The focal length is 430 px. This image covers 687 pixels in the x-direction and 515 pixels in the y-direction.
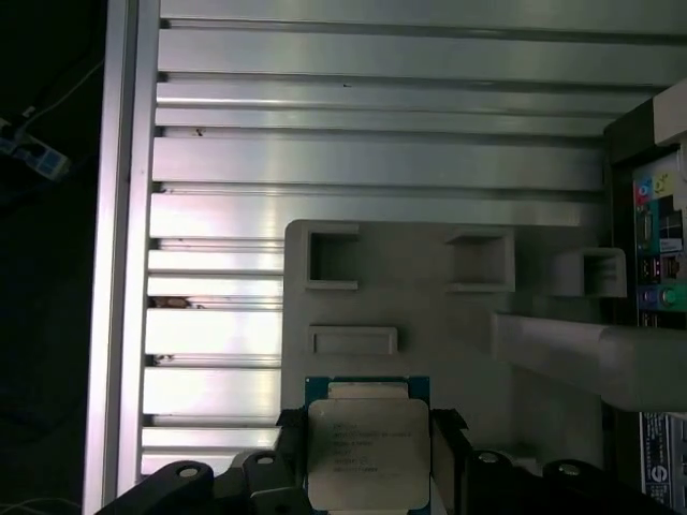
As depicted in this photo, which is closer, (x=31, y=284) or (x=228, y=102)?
(x=228, y=102)

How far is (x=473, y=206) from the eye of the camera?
29.8 cm

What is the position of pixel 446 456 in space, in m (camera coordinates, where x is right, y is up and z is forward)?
(0.030, -0.057, 0.123)

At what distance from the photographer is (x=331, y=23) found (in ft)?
1.002

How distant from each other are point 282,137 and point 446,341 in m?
0.181

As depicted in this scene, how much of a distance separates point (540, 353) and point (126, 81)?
0.322 metres

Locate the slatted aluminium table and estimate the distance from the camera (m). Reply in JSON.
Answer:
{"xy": [376, 161], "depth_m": 0.299}

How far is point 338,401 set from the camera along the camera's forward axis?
0.474 ft

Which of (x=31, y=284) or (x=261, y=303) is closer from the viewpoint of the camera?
(x=261, y=303)

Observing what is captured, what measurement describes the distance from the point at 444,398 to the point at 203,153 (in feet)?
0.774

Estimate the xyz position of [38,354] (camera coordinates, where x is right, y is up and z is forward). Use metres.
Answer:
(-0.786, -0.237, 1.081)

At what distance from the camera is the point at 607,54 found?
0.309 meters

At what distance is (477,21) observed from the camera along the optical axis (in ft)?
1.011

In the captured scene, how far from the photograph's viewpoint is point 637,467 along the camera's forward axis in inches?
10.80

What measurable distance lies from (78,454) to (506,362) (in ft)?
3.909

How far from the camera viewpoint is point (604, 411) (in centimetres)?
28.6

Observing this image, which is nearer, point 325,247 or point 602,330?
point 602,330

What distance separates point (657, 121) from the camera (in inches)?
9.66

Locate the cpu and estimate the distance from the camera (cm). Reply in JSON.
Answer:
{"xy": [365, 454], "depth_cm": 14.1}

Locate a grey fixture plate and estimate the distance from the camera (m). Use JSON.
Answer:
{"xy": [429, 311], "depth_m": 0.286}
